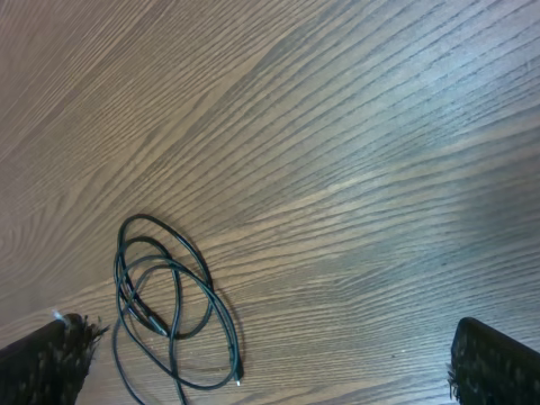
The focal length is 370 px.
checking depth order, pixel x=80, y=129 or pixel x=241, y=68 nearer the camera? pixel x=241, y=68
Determine whether pixel x=401, y=154 is located at a distance greater than 12 centimetres from the camera. Write 1 for yes and 0 for no. 1
how far past pixel x=306, y=243 is pixel x=126, y=51, depth-wise
Roughly is fine. Don't use digits. five centimetres
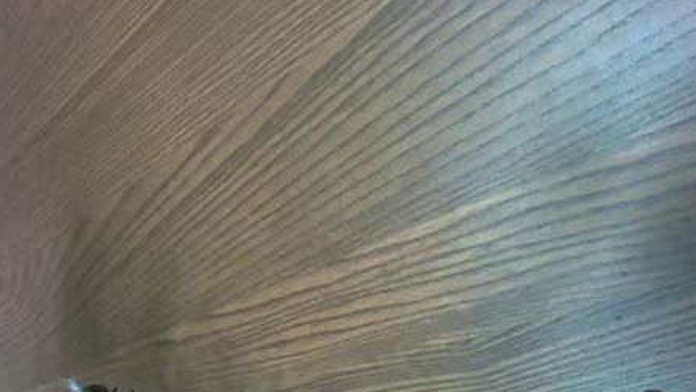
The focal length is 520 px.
checking depth order, pixel x=486, y=182 or pixel x=128, y=27 nearer the camera? pixel x=486, y=182
Determine whether pixel x=127, y=75 is located at a distance greater than 86 centimetres from the camera. Write 1 for yes and 0 for no. 0
how far past pixel x=141, y=346 is pixel x=7, y=339, depth-wise
Roughly is fine. Don't use digits. twelve centimetres
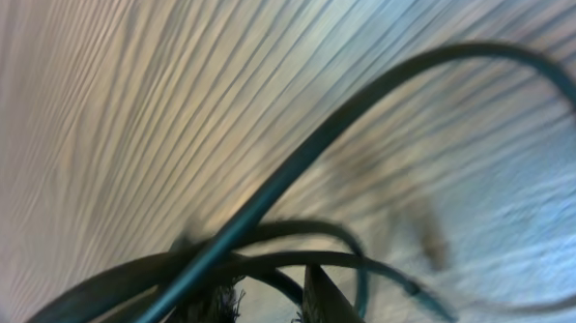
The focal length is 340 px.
checking depth order, pixel x=400, y=305 or pixel x=286, y=29 nearer the camera? pixel x=286, y=29
Determine whether pixel x=33, y=307 is located at a distance greater than 20 centimetres from the camera. Write 1 for yes and 0 for no. 1
how far past pixel x=560, y=51 is pixel x=35, y=243, depth-wise
Roughly is fine. Don't use digits. twenty-three centimetres
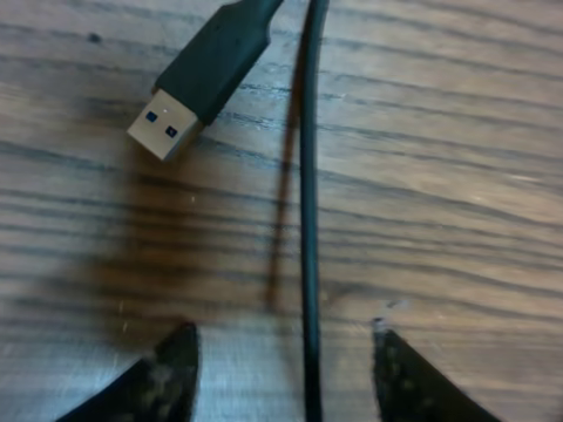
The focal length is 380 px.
checking depth order, pixel x=294, y=165 or pixel x=483, y=382 nearer the camera? pixel x=294, y=165
Determine whether pixel x=436, y=346 is located at a distance greater than 20 centimetres from the camera. Write 1 for yes and 0 for no. 0
